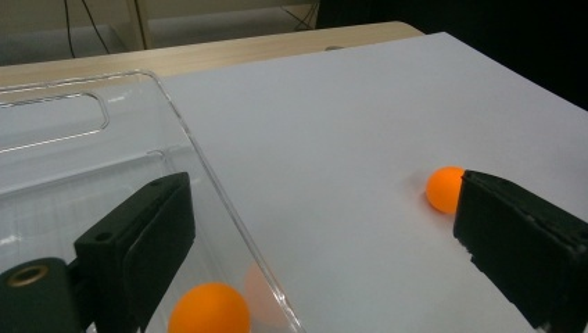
The distance separating the orange ball @ (208, 310) and the bin @ (83, 146) is roughly 0.17 m.
Between the spot at pixel (164, 56) and the orange ball @ (208, 310), the one lying at greater depth is the spot at pixel (164, 56).
By my estimate, the bin @ (83, 146) is 0.23 m from the camera.
The range from the camera to the spot at pixel (226, 272) is 0.20 m.
The estimated depth of the spot at pixel (233, 186) from the camera is 0.25 m.
The range from the camera to the spot at pixel (516, 265) is 0.06 m.
distance from the spot at pixel (495, 106) to the spot at pixel (17, 125) is roughly 0.54 m
